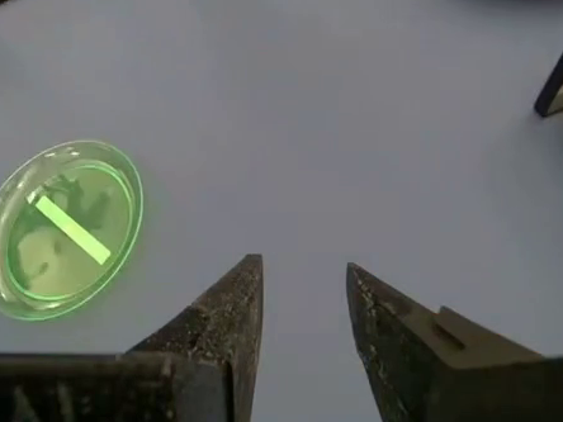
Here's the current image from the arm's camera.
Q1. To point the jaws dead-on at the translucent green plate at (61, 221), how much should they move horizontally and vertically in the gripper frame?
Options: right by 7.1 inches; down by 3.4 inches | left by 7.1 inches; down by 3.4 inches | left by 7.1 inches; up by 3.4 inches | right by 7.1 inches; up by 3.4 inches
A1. left by 7.1 inches; down by 3.4 inches

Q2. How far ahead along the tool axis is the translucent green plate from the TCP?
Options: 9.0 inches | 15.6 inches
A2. 9.0 inches

